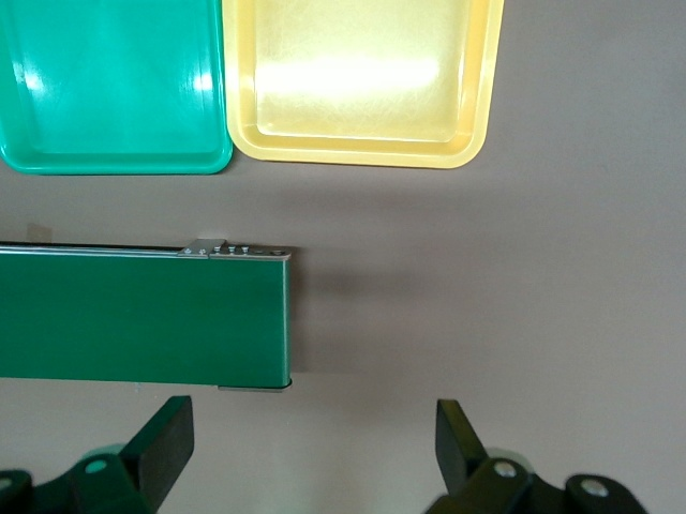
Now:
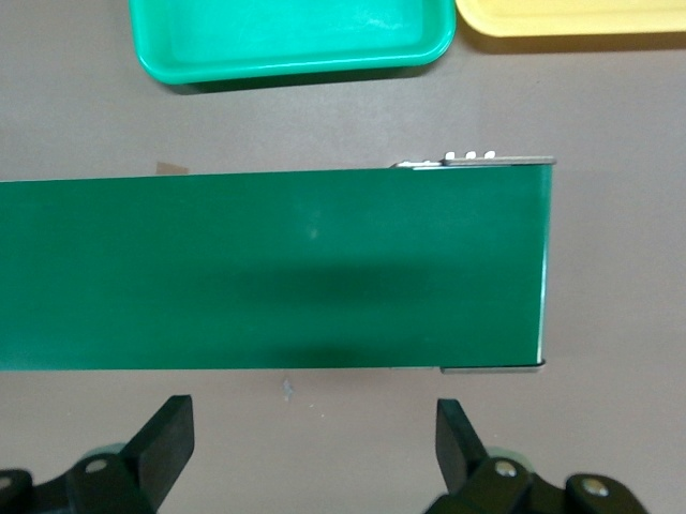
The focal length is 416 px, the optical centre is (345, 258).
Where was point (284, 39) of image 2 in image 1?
[116, 140]
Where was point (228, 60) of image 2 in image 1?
[74, 154]
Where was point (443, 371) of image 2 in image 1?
[219, 388]
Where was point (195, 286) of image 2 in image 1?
[45, 326]
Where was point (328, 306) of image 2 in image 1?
[138, 344]
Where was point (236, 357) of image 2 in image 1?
[78, 373]
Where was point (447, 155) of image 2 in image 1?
[216, 249]
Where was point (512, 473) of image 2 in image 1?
on the gripper
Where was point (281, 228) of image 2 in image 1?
[101, 293]
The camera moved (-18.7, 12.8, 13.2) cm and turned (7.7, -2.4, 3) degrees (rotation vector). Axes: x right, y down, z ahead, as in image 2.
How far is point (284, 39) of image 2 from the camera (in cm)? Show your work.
Same point in image 1: (116, 140)
Lens distortion: small
Corrected for the turn = (116, 140) rotated by (-7.7, 2.4, -3) degrees = (140, 211)
Disparity in y = 211 - 39 = 172 px
Pixels from centre = 211 - 258 = -47 px
Depth = (focal length · move down - pixels from centre · move ahead) / disparity = (416 · 12.8 - (-47) · 13.2) / 172 = (5324.8 - (-620.4)) / 172 = 5945.2 / 172 = 34.6 cm
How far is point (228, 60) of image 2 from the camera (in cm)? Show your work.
Same point in image 1: (74, 154)
Lens distortion: small
Corrected for the turn = (74, 154) rotated by (-7.7, 2.4, -3) degrees = (100, 227)
Disparity in y = 227 - 60 = 167 px
Pixels from centre = 227 - 258 = -31 px
Depth = (focal length · move down - pixels from centre · move ahead) / disparity = (416 · 12.8 - (-31) · 13.2) / 167 = (5324.8 - (-409.2)) / 167 = 5734 / 167 = 34.3 cm
